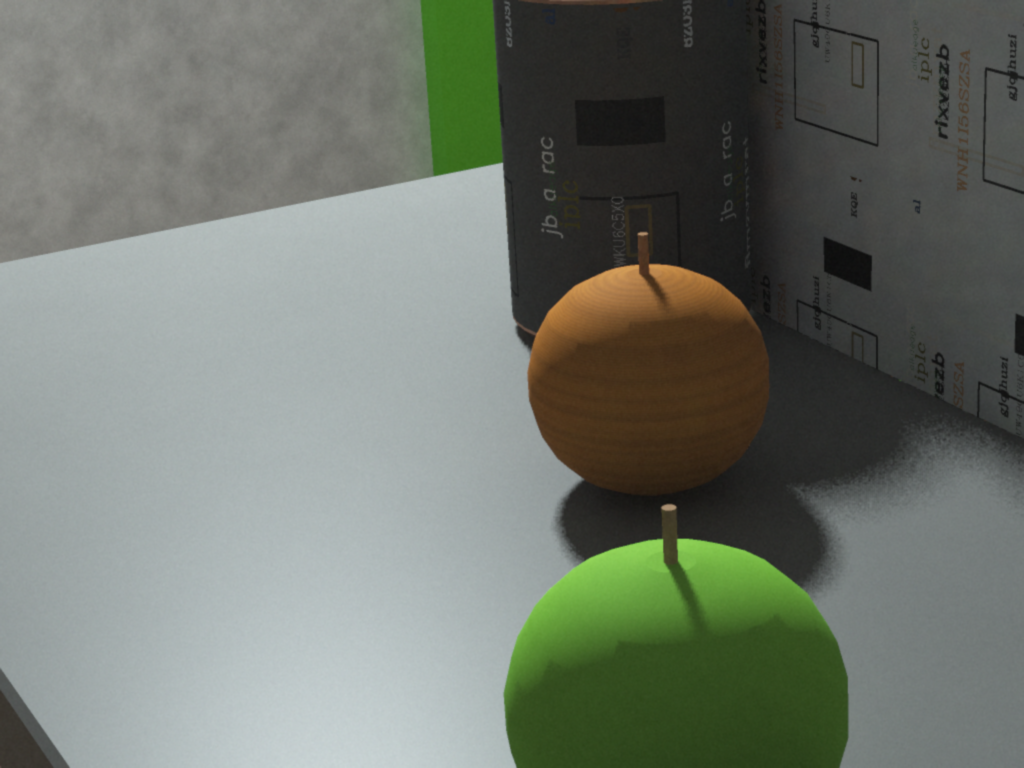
- sensor-to-point <780, 387> distance: 58.2 centimetres
- point <763, 215> or point <662, 358> nearer camera: point <662, 358>
- point <786, 153> camera depth: 60.6 centimetres
- point <893, 279> → point <763, 215> length: 6.4 centimetres
- sensor-to-point <499, 197> distance: 78.2 centimetres
- 3D dist point <780, 387> to point <662, 358>: 10.3 centimetres
- measured distance point <786, 153> to point <499, 197>: 19.5 centimetres
- point <479, 87> camera distance: 350.1 centimetres
